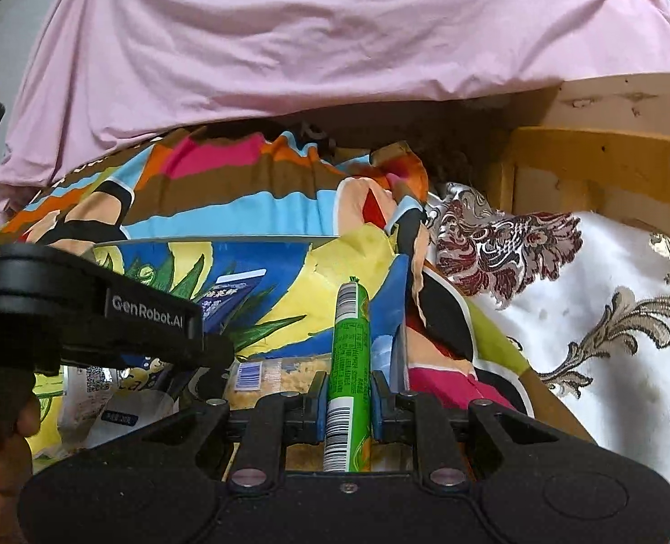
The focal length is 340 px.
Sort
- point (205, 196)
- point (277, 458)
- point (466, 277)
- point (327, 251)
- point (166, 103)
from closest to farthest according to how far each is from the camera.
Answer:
point (277, 458), point (466, 277), point (327, 251), point (205, 196), point (166, 103)

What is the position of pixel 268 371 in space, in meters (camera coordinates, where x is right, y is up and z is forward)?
(-0.038, -0.056, 0.186)

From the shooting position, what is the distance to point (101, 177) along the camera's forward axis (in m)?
0.418

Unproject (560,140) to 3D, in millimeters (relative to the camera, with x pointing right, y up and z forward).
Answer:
(247, 154, 296)

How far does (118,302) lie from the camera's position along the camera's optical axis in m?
0.086

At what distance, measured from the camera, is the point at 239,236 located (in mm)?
314

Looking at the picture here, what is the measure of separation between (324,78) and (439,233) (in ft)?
0.916

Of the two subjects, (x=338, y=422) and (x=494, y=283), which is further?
(x=494, y=283)

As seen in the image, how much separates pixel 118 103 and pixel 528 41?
2.303 feet

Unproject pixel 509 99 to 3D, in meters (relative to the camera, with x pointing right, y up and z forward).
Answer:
(0.252, 0.261, 0.405)

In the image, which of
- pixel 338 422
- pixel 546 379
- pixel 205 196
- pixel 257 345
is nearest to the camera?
pixel 338 422

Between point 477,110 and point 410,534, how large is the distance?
1.979ft

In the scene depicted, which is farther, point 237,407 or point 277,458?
point 237,407

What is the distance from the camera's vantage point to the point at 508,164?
434 mm

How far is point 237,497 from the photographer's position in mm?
48

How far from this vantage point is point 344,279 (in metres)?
0.279

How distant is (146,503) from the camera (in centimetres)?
4.1

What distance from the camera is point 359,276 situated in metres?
0.274

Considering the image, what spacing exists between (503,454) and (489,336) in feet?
0.455

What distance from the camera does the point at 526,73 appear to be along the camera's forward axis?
31.9 cm

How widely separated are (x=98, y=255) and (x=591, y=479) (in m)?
0.452

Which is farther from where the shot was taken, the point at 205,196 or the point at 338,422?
the point at 205,196

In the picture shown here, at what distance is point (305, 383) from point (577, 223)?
210 mm
